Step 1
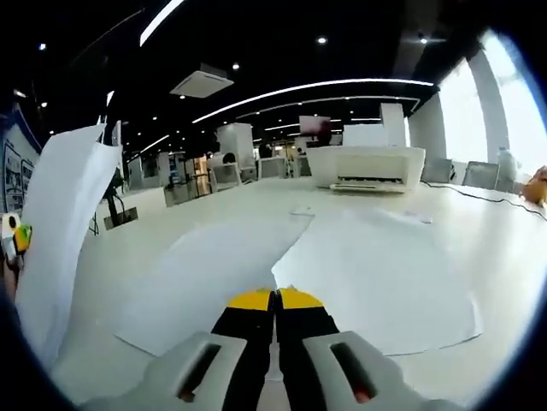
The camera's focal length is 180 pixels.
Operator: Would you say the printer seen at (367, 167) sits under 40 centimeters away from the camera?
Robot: No.
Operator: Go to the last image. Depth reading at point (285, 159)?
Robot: Approx. 265.3 centimeters.
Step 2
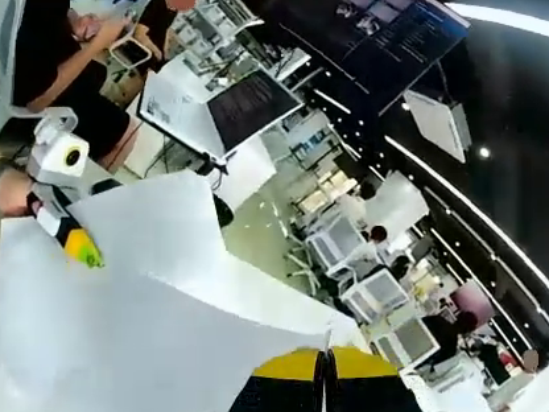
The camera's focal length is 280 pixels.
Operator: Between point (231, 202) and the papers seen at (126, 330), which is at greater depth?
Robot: Point (231, 202).
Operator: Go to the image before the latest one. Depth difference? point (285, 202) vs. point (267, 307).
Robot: Approx. 40.7 centimeters.
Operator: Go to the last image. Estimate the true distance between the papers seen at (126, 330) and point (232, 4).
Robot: Approx. 502.8 centimeters.
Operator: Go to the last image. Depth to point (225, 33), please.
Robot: Approx. 396.0 centimeters.
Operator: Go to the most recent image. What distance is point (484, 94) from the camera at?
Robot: Approx. 212.4 centimeters.
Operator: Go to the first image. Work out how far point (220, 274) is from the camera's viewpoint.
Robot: Approx. 18.3 centimeters.
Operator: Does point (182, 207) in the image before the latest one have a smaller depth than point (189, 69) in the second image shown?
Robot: Yes.
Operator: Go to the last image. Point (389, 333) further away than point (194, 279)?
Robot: Yes.
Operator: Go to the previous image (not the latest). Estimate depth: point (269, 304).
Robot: Approx. 8.6 centimeters.
